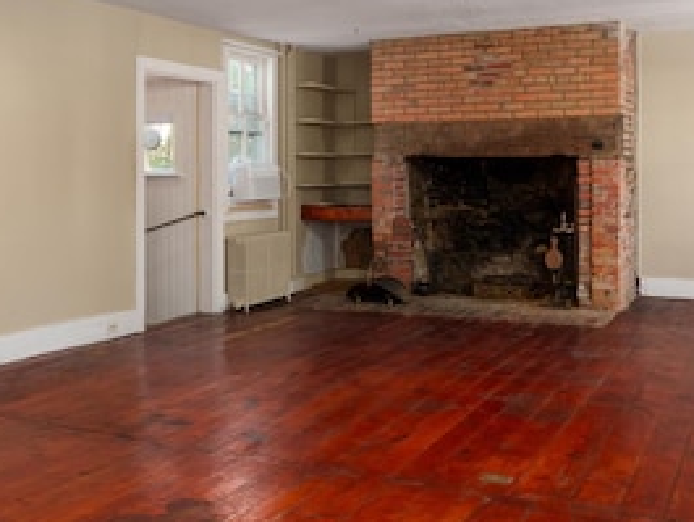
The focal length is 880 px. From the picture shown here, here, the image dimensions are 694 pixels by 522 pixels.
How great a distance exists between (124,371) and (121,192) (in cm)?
165

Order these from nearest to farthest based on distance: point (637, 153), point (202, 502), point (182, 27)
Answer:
point (202, 502) < point (182, 27) < point (637, 153)

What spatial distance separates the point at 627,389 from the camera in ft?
16.4

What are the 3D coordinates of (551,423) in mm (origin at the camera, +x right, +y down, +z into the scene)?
(952, 756, 4332)

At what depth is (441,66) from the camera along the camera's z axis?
25.9ft

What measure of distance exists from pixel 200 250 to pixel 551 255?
122 inches

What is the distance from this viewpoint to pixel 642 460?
382cm

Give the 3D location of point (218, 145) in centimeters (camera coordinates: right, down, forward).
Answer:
(-110, -99, 740)

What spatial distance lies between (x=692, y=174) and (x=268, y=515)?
20.5ft

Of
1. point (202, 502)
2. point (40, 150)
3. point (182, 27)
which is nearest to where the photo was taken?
point (202, 502)

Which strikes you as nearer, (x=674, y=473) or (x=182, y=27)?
(x=674, y=473)

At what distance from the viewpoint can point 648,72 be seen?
8.18m

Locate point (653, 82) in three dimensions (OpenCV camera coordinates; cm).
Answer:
(276, -163, 817)

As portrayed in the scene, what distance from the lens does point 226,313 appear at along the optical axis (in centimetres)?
752

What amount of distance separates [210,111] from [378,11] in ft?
5.49

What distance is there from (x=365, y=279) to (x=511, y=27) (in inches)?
123

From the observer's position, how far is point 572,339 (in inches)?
252

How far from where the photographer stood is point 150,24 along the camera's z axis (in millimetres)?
6612

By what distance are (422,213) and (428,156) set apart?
616mm

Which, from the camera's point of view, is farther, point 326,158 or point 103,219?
point 326,158

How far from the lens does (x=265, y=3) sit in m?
6.32

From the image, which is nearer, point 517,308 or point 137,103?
point 137,103

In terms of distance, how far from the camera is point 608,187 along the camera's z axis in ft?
24.7
